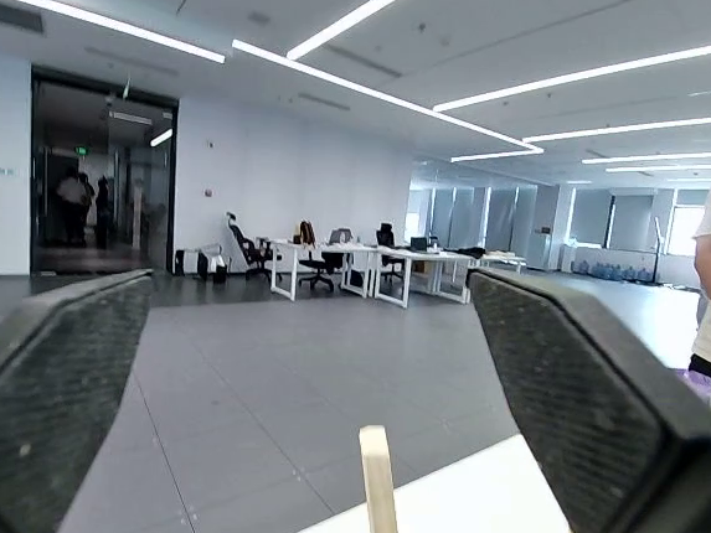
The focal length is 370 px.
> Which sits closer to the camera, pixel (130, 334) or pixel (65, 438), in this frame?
Pixel (65, 438) sits closer.
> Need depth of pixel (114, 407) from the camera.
Approximately 3.0 in.
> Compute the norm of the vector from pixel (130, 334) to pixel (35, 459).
About 1.3 in, straight-line.
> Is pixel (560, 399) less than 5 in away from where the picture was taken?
yes
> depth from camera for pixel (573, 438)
Close to 2.5 in.
